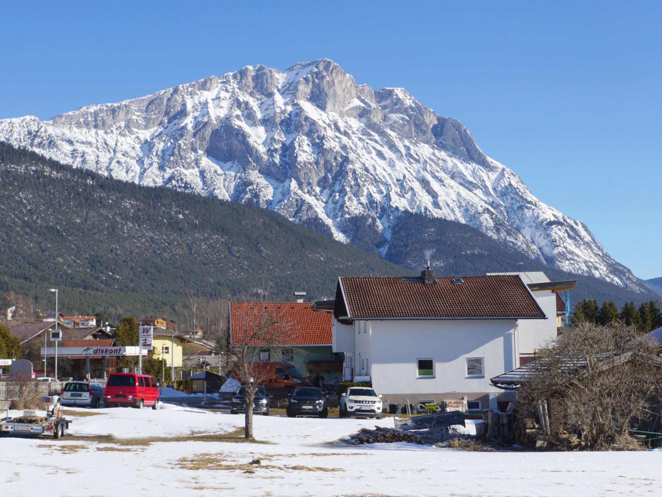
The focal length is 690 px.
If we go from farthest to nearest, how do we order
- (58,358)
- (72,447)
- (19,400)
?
(58,358) > (19,400) > (72,447)

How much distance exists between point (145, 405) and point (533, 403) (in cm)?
2156

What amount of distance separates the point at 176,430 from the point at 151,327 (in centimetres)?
3013

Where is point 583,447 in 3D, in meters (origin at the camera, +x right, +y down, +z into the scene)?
(7.50, 5.90, 20.36)

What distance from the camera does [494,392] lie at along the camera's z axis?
121 feet

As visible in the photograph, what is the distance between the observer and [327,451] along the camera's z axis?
20906 mm

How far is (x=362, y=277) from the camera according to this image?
40.5 meters

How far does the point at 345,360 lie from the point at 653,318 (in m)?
46.0

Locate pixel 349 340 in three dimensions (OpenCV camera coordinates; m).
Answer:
(1.17, 5.94, 44.19)

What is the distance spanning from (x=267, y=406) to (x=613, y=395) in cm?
1843

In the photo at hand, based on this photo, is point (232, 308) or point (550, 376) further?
point (232, 308)

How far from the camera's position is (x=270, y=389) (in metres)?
40.8

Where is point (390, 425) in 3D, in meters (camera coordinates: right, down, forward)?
(2.45, 7.34, 28.42)

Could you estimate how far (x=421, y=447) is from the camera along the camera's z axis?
22156 mm

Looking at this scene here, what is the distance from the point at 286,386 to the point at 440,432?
717 inches

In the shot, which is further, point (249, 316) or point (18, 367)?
point (249, 316)

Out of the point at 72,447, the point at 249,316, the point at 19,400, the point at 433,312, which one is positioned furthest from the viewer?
the point at 249,316

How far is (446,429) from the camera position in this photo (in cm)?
2498

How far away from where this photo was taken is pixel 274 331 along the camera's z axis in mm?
49906

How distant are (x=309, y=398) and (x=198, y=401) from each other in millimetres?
16462

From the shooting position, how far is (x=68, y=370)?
236 feet

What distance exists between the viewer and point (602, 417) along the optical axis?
1998cm

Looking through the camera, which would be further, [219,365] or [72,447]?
[219,365]
